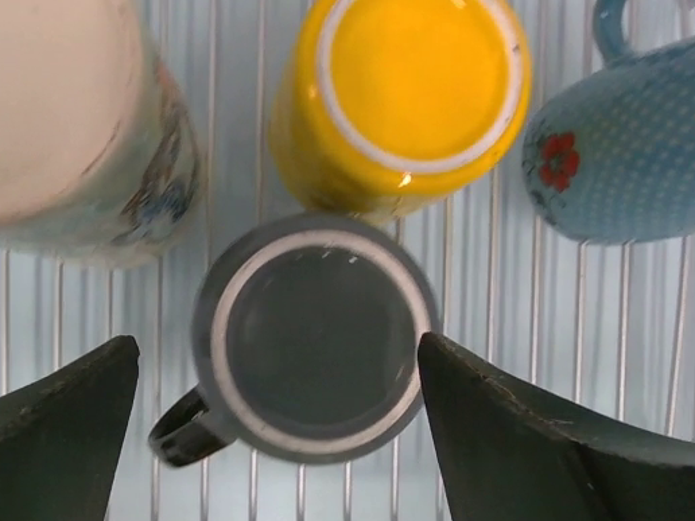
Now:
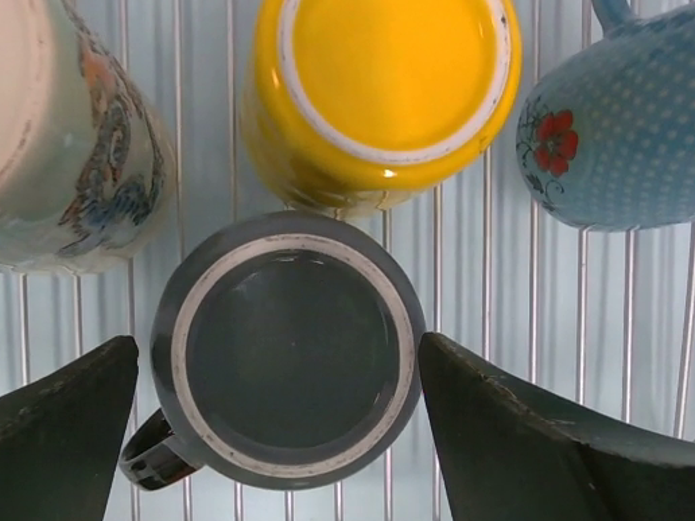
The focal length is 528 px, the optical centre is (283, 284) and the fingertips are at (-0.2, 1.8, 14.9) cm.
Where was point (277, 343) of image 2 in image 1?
[307, 330]
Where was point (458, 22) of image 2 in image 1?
[476, 49]
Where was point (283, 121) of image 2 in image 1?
[317, 130]
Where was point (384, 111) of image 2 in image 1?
[408, 124]
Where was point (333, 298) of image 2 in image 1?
[357, 291]
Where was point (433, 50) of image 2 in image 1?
[453, 73]
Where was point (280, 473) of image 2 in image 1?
[305, 448]
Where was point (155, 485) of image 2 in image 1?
[183, 462]
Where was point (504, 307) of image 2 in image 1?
[506, 312]
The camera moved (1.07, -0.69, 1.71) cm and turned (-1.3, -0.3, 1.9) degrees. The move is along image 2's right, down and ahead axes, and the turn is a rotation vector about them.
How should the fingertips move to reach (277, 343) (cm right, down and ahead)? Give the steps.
Same point in image 1: (307, 330)
Lens distortion: small
Without the rotation = (307, 330) rotated by (1.3, 0.3, -1.9) degrees = (311, 317)
Parallax in x = 311 − 277 = 34 px
Pixels from centre = 311 − 283 = 28 px
Depth = (focal length × move right − pixels from centre × move ahead) / parallax = (528 × 1.07 − 28 × 1.71) / 34 = (564.96 − 47.88) / 34 = 517.08 / 34 = 15.2 cm
Right of the camera = (x − centre x) × depth / focal length = (277 − 283) × 15.2 / 528 = -0.2 cm
Down from the camera = (y − centre y) × depth / focal length = (343 − 284) × 15.2 / 528 = 1.7 cm
From the fingertips = (right, down, depth) − fingertips = (-0.2, 1.7, 15.2) − (-0.2, 1.8, 14.9) = (0.0, -0.1, 0.3) cm
Would closing now pinch that exact spot? yes
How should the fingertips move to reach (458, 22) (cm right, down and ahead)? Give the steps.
Same point in image 1: (476, 49)
Lens distortion: small
Without the rotation = (476, 49) rotated by (1.3, 0.3, -1.9) degrees = (473, 28)
Parallax in x = 473 − 458 = 15 px
Pixels from centre = 473 − 283 = 190 px
Depth = (focal length × move right − pixels from centre × move ahead) / parallax = (528 × 1.07 − 190 × 1.71) / 15 = (564.96 − 324.9) / 15 = 240.06 / 15 = 16.0 cm
Right of the camera = (x − centre x) × depth / focal length = (458 − 283) × 16.0 / 528 = 5.3 cm
Down from the camera = (y − centre y) × depth / focal length = (22 − 284) × 16.0 / 528 = -7.9 cm
From the fingertips = (right, down, depth) − fingertips = (5.3, -7.9, 16.0) − (-0.2, 1.8, 14.9) = (5.5, -9.7, 1.1) cm
Would closing now pinch that exact spot? no
